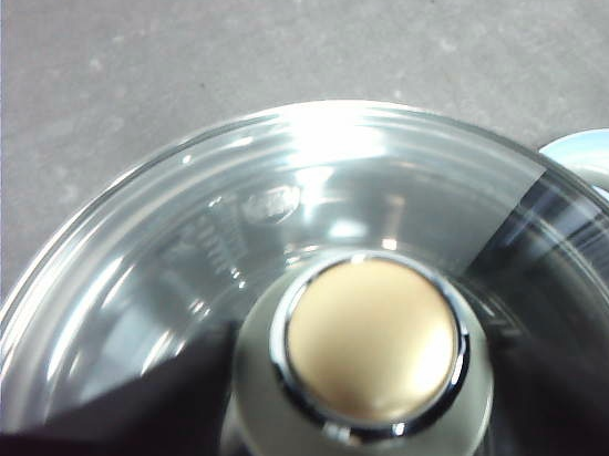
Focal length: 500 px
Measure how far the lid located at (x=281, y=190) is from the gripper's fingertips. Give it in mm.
109 mm.
